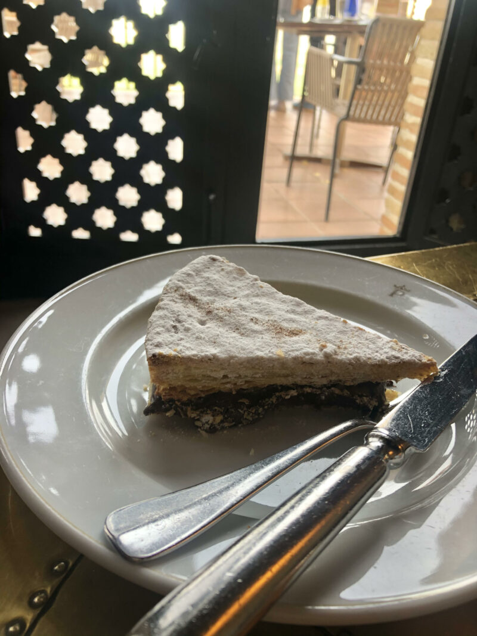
**Question:** How far does the metal chair near (366, 86) lie from the point of view of this shot?
**Answer:** Looks like 3.05 m.

**Question:** How far does point (438, 155) lie from the point of view of this shot?
**Answer:** Looks like 1.78 m.

**Question:** How far does the chair leg near (332, 168) lie from the point of view of this shot?
**Answer:** Looks like 3.02 m.

**Question:** How far does point (124, 63) lie from the point of view of this shot?
**Answer:** Looks like 1.55 m.

